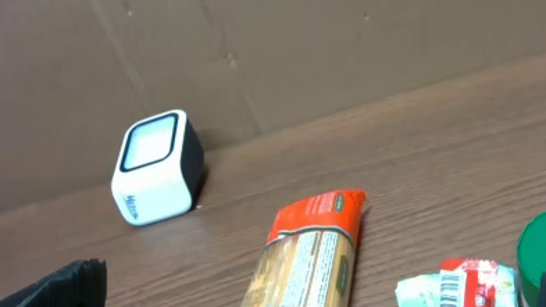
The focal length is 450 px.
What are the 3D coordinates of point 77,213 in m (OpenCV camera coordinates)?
(-0.271, 0.082, 0.672)

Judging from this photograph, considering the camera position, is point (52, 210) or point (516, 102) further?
point (52, 210)

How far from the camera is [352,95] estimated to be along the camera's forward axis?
0.614 m

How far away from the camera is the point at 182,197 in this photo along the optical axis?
53.8 centimetres

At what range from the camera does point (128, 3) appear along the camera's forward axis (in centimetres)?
59.9

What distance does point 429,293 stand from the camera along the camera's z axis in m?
0.279

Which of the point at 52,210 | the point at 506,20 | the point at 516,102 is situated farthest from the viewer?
the point at 52,210

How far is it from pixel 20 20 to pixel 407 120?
1.746ft

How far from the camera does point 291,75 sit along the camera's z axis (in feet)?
2.016

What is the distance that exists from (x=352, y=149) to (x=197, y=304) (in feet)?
0.785

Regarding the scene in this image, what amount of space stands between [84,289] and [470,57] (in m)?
0.577

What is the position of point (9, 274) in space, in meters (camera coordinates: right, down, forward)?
(-0.315, 0.144, 0.591)

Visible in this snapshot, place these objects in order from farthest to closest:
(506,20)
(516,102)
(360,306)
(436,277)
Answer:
(506,20) > (516,102) > (360,306) > (436,277)

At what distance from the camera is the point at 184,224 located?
1.728ft

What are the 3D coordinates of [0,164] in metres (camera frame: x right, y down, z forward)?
(-0.428, 0.015, 0.767)

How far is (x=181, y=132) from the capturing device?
1.849 ft

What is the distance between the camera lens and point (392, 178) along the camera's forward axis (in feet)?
1.443

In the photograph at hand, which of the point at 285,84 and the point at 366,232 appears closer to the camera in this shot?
the point at 366,232

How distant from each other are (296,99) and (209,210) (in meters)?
0.200

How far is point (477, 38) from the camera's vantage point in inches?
21.62

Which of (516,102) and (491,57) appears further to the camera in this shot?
(491,57)

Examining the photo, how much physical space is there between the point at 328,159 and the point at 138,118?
31.1 cm

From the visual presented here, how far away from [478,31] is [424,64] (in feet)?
0.263
